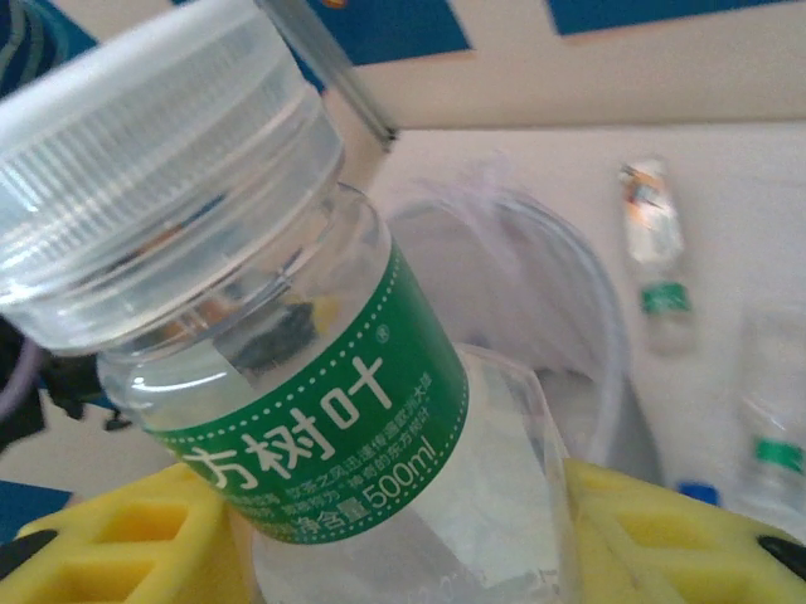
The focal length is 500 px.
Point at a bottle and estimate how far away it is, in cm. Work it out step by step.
Location: (650, 213)
Edges: (637, 162), (678, 354)
Size in pixels = sqrt((678 - 637)**2 + (354 - 162)**2) = 196 px
Physical size ~ 20.3 cm
Distance from the camera = focal length * physical size / size in pixels = 500 * 20.3 / 196 = 51.8 cm
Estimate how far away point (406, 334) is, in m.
0.069
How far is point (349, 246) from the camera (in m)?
0.067
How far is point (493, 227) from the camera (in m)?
0.312
